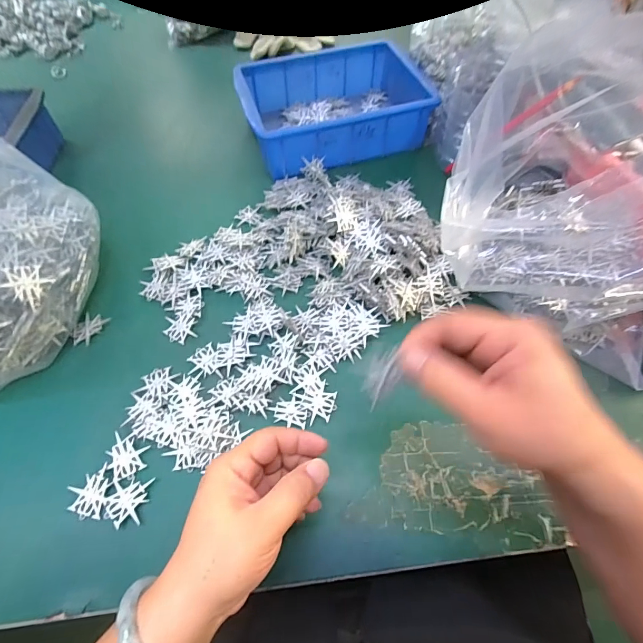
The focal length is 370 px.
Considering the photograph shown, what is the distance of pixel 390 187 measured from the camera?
48.0 cm

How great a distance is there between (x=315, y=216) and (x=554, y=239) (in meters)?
0.252

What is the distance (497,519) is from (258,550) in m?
0.196

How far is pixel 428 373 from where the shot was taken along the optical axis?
20.0cm

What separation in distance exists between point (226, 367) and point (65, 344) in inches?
6.56

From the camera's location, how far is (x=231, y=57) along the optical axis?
668mm

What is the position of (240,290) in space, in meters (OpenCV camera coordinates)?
(-0.088, -0.033, 0.400)

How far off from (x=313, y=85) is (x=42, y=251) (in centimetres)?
44.1

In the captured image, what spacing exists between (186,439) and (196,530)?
4.54 inches

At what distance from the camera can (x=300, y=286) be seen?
0.404m

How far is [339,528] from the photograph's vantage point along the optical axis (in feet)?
0.946

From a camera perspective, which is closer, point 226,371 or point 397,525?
point 397,525

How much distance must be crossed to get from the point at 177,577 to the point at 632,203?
48.7 centimetres

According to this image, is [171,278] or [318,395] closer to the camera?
[318,395]

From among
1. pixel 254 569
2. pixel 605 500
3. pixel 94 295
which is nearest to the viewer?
pixel 605 500

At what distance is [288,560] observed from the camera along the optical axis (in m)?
0.281

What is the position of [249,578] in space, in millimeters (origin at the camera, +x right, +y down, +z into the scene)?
(-39, 139, 200)

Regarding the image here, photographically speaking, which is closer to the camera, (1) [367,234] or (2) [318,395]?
(2) [318,395]

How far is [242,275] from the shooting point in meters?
0.406

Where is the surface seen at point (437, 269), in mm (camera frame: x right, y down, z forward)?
(125, -56, 397)

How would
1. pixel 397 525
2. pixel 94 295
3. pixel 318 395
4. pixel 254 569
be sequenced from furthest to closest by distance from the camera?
pixel 94 295, pixel 318 395, pixel 397 525, pixel 254 569

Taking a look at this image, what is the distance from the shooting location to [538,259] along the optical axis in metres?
0.365

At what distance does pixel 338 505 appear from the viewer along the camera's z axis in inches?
11.70
